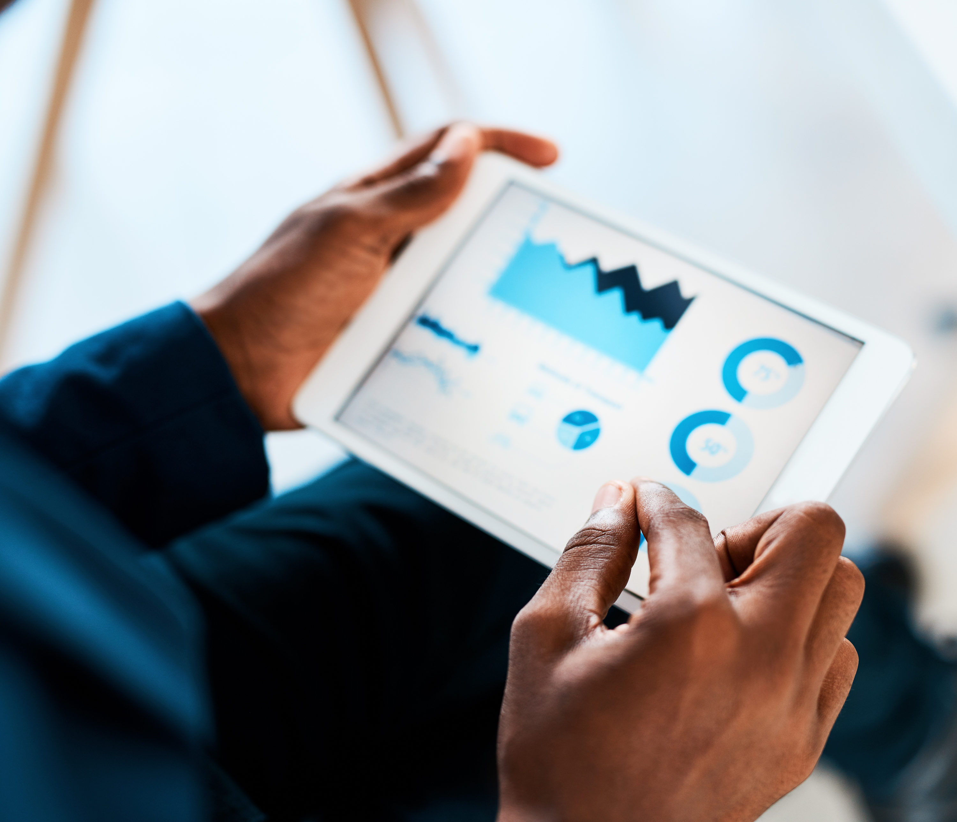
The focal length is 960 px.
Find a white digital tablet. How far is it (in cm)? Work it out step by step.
Location: (591, 369)
Endpoints: (338, 345), (893, 398)
Size in the image = sqrt((893 - 338)^2 + (398 - 345)^2) = 558 px
Physical size ≈ 17.5 cm
Distance = focal length * physical size / size in the image = 960 * 17.5 / 558 = 30.1 cm
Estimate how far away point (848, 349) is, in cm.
28.4
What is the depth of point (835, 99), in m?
0.372
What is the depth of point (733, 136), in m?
0.386
